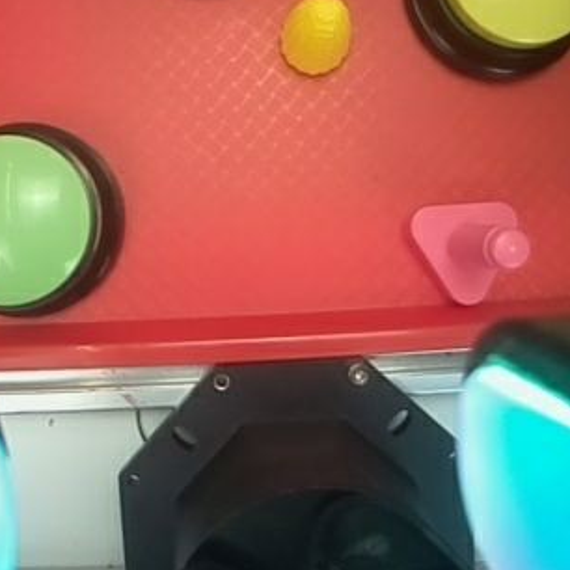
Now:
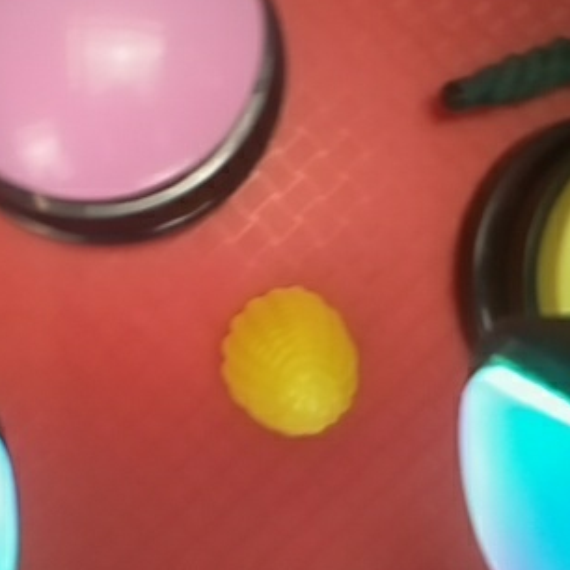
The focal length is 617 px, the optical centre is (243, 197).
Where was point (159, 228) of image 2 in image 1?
out of view
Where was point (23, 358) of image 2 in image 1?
[172, 57]
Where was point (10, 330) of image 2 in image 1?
[163, 43]
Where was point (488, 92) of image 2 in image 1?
out of view
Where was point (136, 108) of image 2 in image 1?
out of view
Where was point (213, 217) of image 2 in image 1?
out of view
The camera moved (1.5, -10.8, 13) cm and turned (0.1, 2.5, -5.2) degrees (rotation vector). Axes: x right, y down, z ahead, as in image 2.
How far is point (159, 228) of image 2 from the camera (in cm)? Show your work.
Same point in image 1: out of view, so can't triangulate
Depth by eye ≈ 14.5 cm
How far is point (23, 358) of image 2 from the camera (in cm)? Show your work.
Same point in image 1: (172, 57)
Lens distortion: small
Corrected for the turn = (172, 57) rotated by (-0.1, -2.5, 5.2) degrees = (158, 50)
Parallax in y = 50 − 358 = -308 px
Pixels from centre = 50 − 197 = -147 px
Depth = (focal length × move down − pixels from centre × move ahead) ÷ parallax = (617 × (-10.8) − (-147) × 13) ÷ (-308) = (-6663.6 − (-1911)) ÷ (-308) = -4752.6 ÷ (-308) = 15.4 cm
